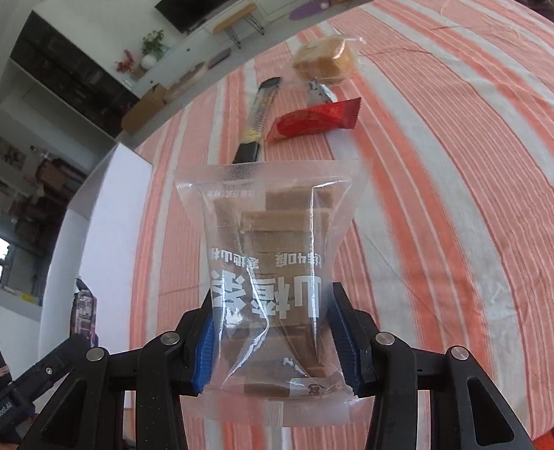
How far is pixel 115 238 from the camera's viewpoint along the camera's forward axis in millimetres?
377

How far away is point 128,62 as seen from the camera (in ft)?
7.508

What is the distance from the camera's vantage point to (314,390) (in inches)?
3.50

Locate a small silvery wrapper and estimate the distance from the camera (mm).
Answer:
(318, 91), 272 mm

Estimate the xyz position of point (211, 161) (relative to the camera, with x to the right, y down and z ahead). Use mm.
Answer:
(-104, -101, 398)

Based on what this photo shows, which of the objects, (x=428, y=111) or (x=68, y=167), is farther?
(x=68, y=167)

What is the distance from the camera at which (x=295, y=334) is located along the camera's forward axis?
0.322 feet

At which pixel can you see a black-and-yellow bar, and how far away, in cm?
(257, 121), 35.5 cm

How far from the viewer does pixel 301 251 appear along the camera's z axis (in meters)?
0.104

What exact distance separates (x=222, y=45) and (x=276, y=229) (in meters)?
2.876

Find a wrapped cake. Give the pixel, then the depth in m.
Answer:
[326, 55], 0.280 m

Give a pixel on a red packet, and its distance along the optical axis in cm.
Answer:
(314, 121), 26.7 cm

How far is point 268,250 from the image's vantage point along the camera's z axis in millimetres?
105

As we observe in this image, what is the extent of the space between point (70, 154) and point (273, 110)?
180.29 inches

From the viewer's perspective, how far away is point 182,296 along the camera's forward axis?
0.304 metres

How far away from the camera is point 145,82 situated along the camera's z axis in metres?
2.458

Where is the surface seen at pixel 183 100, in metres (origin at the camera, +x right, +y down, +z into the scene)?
(-0.915, -1.215, 2.235)

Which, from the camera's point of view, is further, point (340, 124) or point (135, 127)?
point (135, 127)

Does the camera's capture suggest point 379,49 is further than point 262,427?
Yes

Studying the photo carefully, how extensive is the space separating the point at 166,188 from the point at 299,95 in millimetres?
283

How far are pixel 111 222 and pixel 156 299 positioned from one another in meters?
0.164
